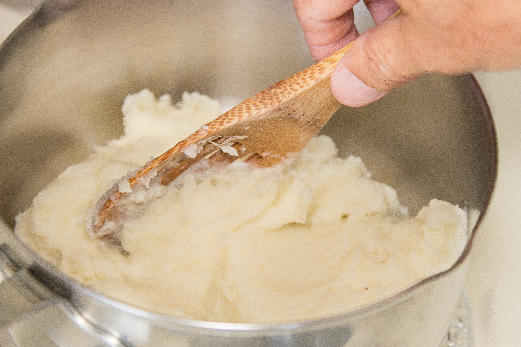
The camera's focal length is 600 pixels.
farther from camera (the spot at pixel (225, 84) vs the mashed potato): spot at pixel (225, 84)
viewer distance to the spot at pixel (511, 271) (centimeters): 23.4
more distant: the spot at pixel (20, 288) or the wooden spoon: wooden spoon
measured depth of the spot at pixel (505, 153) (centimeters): 25.0
